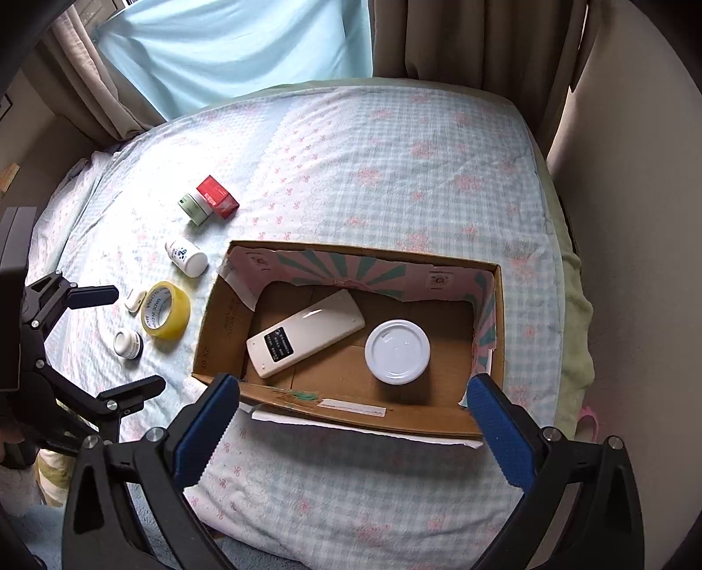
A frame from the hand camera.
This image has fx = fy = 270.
Sorting by position in the frame with the lowest in the image listed first, which of the white lid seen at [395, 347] or the small white bottle seen at [191, 260] comes first?
=> the white lid
Would `dist(the yellow tape roll) < dist(the white lid)` evaluate to true, with dist measured from the camera?
=> no
Which side edge of the image is the small white bottle seen at [191, 260] close to, left or right?
=> left
If the small white bottle seen at [191, 260] and the white lid were packed in a box in reverse order from how the photo shows them, which side would the white lid be on, right or left?
=> left
Before grasping, the arm should get the yellow tape roll into the image centre. Should the camera yaw right or left?
=> left
To slide the yellow tape roll to the nearest side edge of the photo, which way should it move, right or left?
=> left
